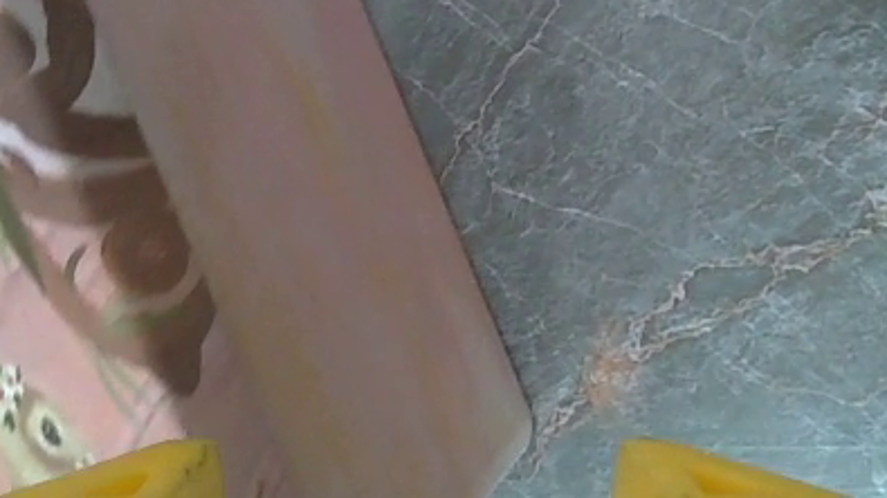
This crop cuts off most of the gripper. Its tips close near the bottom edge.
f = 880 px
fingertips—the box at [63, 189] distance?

6.0 centimetres

